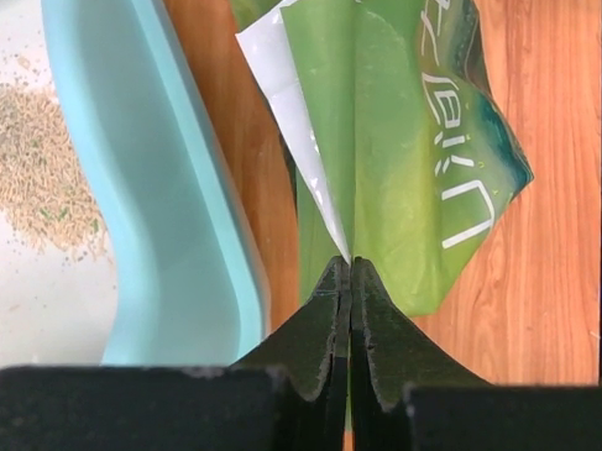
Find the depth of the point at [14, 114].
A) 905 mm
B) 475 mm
B
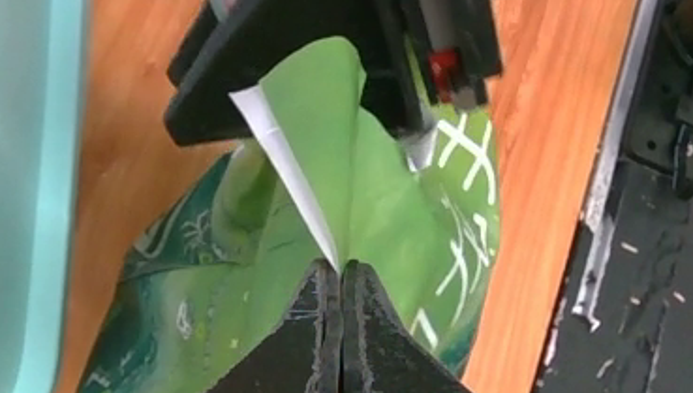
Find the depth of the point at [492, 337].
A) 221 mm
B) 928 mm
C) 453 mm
C
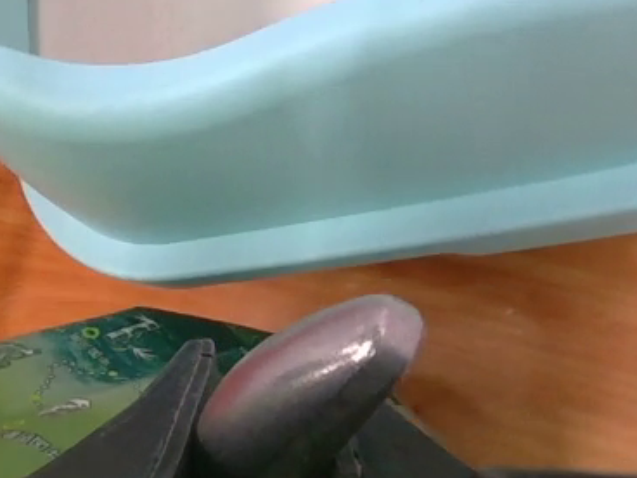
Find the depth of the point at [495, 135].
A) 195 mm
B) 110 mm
A
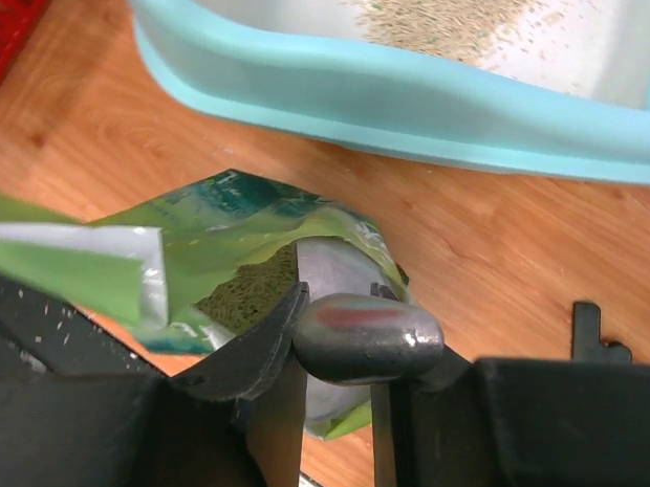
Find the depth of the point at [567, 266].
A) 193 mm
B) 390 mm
B
